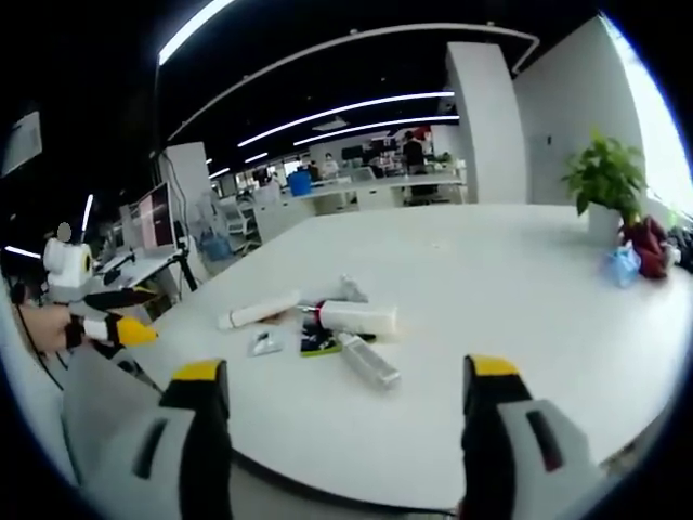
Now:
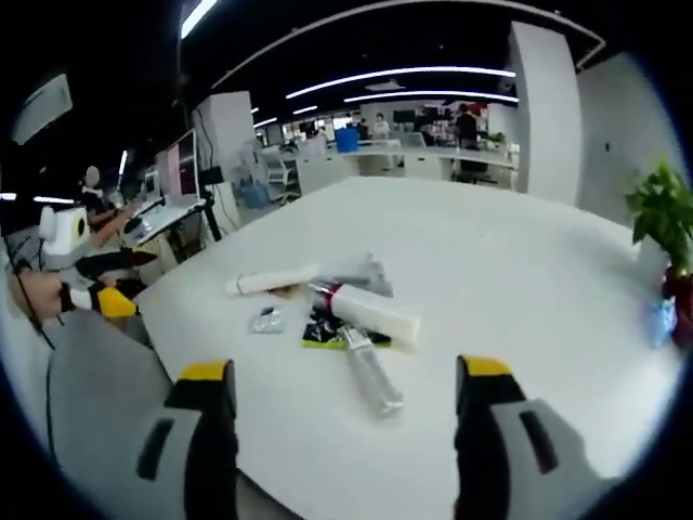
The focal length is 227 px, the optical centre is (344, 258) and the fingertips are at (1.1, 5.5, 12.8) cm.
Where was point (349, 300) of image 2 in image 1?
[334, 311]
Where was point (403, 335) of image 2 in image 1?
[384, 329]
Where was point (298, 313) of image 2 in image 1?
[291, 333]
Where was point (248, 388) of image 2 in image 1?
[255, 398]
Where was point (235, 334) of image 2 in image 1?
[237, 359]
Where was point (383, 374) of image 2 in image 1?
[377, 356]
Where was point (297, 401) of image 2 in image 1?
[307, 399]
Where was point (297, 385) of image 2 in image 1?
[304, 387]
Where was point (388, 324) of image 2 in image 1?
[370, 324]
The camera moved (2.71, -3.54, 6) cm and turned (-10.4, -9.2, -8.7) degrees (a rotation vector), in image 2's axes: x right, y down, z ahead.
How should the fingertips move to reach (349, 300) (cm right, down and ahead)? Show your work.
In image 1: (334, 311)
Lens distortion: small
With the camera's turn undone = (334, 311) rotated by (10.4, 9.2, 8.7) degrees = (366, 270)
Disparity in y = 270 - 300 = -30 px
Pixels from centre = 270 - 258 = 12 px
Depth = (focal length * move down - pixels from centre * move ahead) / disparity = (227 * (-3.54) - 12 * 6) / (-30) = (-803.58 - 72) / (-30) = -875.58 / (-30) = 29.2 cm
Right of the camera = (x - centre x) * depth / focal length = (349 - 344) * 29.2 / 227 = 0.6 cm
Down from the camera = (y - centre y) * depth / focal length = (300 - 258) * 29.2 / 227 = 5.4 cm
Offset = (right, down, depth) - fingertips = (0.6, 5.4, 29.2) - (1.1, 5.5, 12.8) = (-0.5, -0.1, 16.4) cm
If I closed now, would that point be between the fingertips? no
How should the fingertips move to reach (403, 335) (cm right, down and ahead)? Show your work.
In image 1: (384, 329)
Lens distortion: small
With the camera's turn undone = (384, 329) rotated by (10.4, 9.2, 8.7) degrees = (412, 296)
Disparity in y = 296 - 335 = -39 px
Pixels from centre = 296 - 258 = 38 px
Depth = (focal length * move down - pixels from centre * move ahead) / disparity = (227 * (-3.54) - 38 * 6) / (-39) = (-803.58 - 228) / (-39) = -1031.58 / (-39) = 26.5 cm
Right of the camera ≈ 7.3 cm
Down from the camera ≈ 9.5 cm
Offset = (right, down, depth) - fingertips = (7.3, 9.5, 26.5) - (1.1, 5.5, 12.8) = (6.2, 4.0, 13.7) cm
If I closed now, would that point be between the fingertips? no
